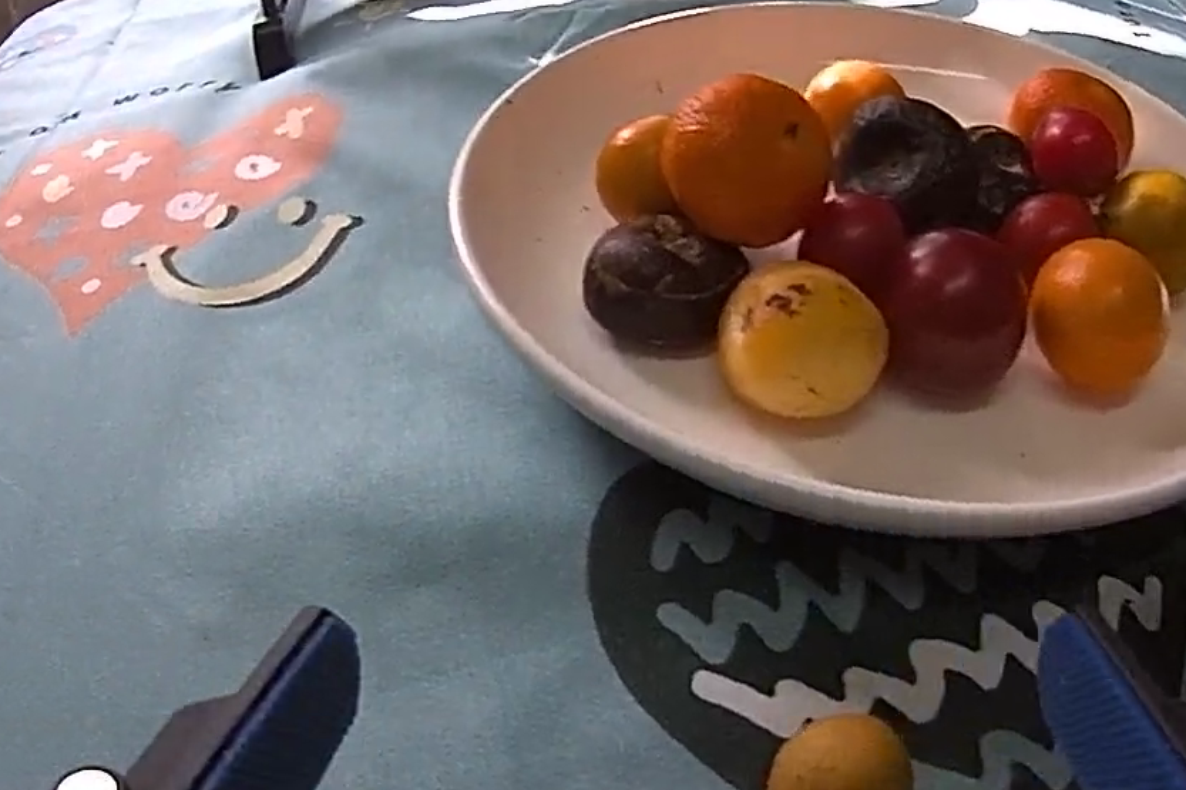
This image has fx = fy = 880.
Input: Test: the big mandarin near (748, 147) width greater than 0.1 m? True or false?
Output: false
Input: How far back from the lens is the red tomato near (961, 302)?
Output: roughly 0.197 m
Input: Is it the white plate near (1032, 461) or the yellow fruit near (842, 777) that's farther from the camera?
Output: the white plate
Input: Camera distance of the big mandarin near (748, 147)?
Output: roughly 0.206 m
